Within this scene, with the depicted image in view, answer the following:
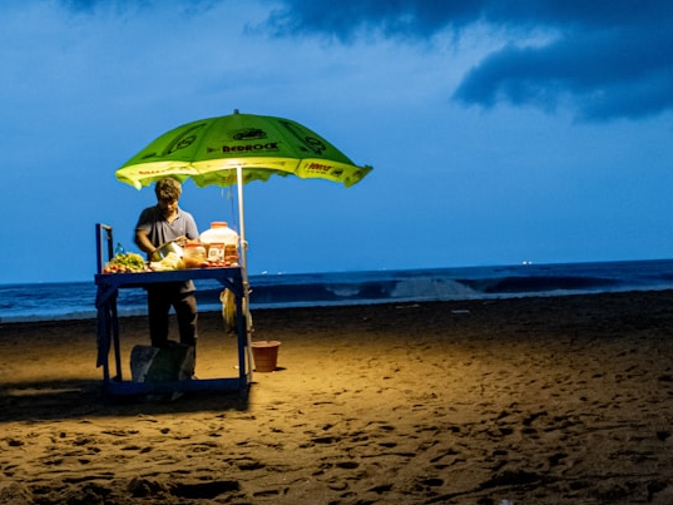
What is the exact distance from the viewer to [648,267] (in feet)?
226

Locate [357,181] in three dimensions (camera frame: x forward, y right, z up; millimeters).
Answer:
(8263, 214, 768)

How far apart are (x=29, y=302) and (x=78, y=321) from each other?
71.9 ft

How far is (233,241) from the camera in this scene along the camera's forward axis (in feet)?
20.8

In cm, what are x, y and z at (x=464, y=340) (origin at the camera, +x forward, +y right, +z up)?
(1013, 163, -114)

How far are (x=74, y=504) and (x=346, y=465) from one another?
1470 mm

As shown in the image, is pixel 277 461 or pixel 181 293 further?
pixel 181 293

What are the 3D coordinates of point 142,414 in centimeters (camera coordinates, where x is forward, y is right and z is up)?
(572, -150, -125)

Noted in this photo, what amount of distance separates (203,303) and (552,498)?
2775 centimetres

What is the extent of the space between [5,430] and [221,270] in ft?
6.64

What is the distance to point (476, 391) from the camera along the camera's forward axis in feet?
20.8

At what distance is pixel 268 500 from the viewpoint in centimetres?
360

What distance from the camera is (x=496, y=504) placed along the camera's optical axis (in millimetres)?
3527

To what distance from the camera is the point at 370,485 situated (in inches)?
150

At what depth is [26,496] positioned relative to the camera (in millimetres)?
3566

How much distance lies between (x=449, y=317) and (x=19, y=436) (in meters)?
9.74

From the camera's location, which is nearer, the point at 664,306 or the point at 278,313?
the point at 664,306

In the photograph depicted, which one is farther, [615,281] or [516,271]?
[516,271]

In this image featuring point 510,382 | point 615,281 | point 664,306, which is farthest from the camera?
point 615,281

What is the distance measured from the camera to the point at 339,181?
8.13 m

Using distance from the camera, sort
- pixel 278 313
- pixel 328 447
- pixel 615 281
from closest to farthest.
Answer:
1. pixel 328 447
2. pixel 278 313
3. pixel 615 281

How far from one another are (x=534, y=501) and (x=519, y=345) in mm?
5955

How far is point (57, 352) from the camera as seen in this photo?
9935 mm
